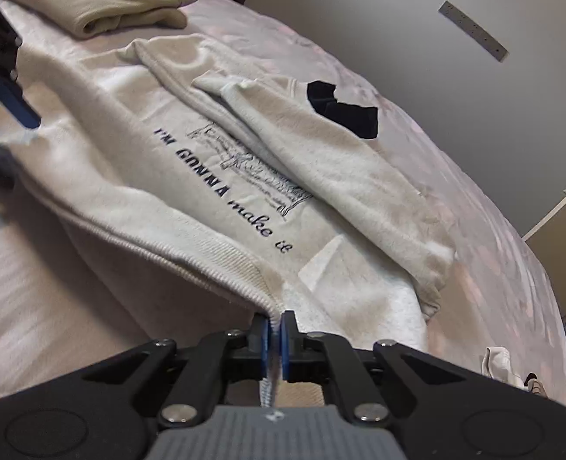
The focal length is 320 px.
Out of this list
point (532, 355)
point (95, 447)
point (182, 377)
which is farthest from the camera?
point (532, 355)

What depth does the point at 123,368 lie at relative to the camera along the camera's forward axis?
0.072 metres

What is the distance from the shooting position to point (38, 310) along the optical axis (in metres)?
0.164

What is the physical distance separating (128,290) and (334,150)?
1.095 feet

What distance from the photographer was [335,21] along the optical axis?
5.443ft

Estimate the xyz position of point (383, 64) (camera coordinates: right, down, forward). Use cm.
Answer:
(57.8, -95.3, 165.2)

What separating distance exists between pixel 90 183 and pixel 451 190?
0.793 m

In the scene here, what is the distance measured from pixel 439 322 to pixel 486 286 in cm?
22.1

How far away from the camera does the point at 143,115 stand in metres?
0.330

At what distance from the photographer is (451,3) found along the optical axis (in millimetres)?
1313

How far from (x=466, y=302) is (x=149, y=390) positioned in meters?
0.471

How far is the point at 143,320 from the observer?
0.173 metres

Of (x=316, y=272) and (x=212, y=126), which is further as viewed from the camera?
(x=212, y=126)

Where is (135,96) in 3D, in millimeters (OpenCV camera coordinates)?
(-171, -158, 333)

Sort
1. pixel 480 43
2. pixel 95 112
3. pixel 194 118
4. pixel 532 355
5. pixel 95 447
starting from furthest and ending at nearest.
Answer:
pixel 480 43
pixel 532 355
pixel 194 118
pixel 95 112
pixel 95 447

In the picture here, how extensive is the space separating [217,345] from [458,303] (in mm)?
421

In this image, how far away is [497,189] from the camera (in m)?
1.587

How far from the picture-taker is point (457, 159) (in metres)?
1.656

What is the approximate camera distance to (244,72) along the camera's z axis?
0.483 m

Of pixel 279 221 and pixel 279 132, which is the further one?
pixel 279 132

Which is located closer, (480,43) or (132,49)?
(132,49)

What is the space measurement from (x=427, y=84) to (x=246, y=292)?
1870 mm

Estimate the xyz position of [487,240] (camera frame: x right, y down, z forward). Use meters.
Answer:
(0.485, 0.021, 0.668)
